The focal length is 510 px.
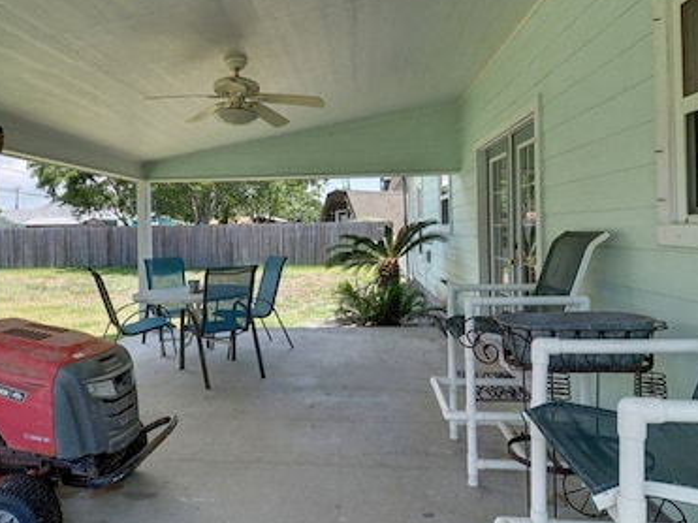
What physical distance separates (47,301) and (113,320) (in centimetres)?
571

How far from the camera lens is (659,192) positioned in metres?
2.30

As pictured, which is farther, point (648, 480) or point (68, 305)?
point (68, 305)

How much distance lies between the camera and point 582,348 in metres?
1.66

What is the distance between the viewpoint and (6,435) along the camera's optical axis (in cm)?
193

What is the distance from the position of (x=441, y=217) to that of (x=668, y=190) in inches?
237

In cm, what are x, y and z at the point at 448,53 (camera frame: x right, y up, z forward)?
(87, 188, 459)

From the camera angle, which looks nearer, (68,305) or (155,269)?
(155,269)

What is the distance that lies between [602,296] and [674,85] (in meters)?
1.13

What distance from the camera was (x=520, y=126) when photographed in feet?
14.1

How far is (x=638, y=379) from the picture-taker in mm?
2076

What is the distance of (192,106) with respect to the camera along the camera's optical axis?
460cm

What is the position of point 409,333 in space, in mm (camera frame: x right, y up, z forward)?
(698, -864, 6528)

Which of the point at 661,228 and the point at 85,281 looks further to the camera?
the point at 85,281

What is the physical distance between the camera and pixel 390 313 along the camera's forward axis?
23.4ft

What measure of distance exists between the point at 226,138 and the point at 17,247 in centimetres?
1100

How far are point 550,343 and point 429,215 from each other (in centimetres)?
772

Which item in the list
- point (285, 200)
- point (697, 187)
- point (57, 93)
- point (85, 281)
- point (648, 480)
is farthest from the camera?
point (285, 200)

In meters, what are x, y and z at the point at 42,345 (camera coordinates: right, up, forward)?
(-1.26, -0.34, 1.98)

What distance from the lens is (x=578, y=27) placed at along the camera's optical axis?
9.97ft

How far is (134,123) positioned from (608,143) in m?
4.19

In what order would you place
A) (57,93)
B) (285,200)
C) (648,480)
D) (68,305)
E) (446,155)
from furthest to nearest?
(285,200), (68,305), (446,155), (57,93), (648,480)

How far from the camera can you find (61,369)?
73.9 inches
